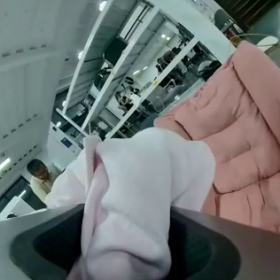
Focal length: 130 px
Need depth of the spot at (197,215) from the camera. Use cm. Roughly is fine. Digits only.
7
Okay, the spot at (48,86) versus the spot at (184,115): which one's closer to the camera?
spot at (184,115)
How much distance separates the camera from the spot at (243,97), in cm? Roughly is fine. Digits only.
49
I'd like the distance from the camera to the spot at (199,90). Use cm. Roughly is fine. Digits only.
62
depth of the spot at (225,95)
Use cm. Roughly is fine. Digits only.
52
